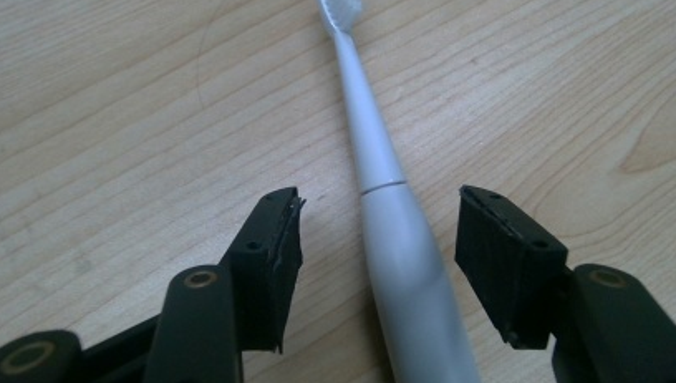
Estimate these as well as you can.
the spot at column 507, row 29 depth - 14.2 centimetres
the electric toothbrush at column 396, row 244 depth - 10.8 centimetres
the spot at column 272, row 87 depth - 13.7 centimetres
the spot at column 262, row 100 depth - 13.6 centimetres
the spot at column 121, row 213 depth - 12.8 centimetres
the spot at column 328, row 166 depth - 13.2 centimetres
